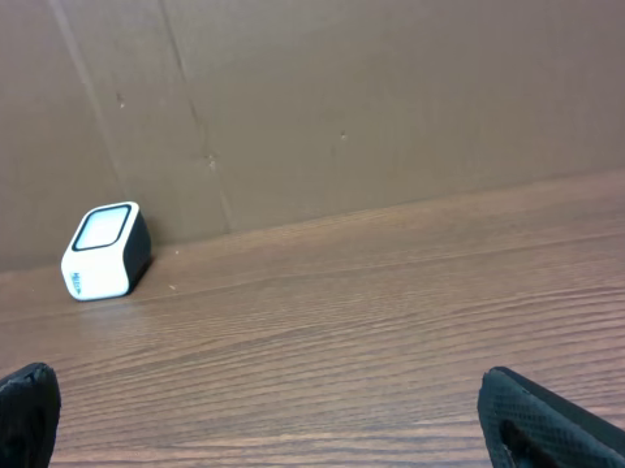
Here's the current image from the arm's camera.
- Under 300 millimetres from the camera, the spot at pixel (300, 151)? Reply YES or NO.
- NO
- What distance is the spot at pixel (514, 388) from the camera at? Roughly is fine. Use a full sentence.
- From where the picture was taken, the spot at pixel (514, 388) is about 86 millimetres away.
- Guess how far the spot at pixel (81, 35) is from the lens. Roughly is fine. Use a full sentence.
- The spot at pixel (81, 35) appears at a camera distance of 526 millimetres.
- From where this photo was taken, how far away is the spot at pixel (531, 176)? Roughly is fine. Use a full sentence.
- The camera is separated from the spot at pixel (531, 176) by 602 millimetres.
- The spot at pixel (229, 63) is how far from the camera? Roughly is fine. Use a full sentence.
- From the viewpoint of this photo, the spot at pixel (229, 63) is 542 millimetres away.
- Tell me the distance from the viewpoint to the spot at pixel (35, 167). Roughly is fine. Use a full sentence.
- Measured from the camera, the spot at pixel (35, 167) is 611 millimetres away.
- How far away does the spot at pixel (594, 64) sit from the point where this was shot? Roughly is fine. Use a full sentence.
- The spot at pixel (594, 64) is at a depth of 536 millimetres.
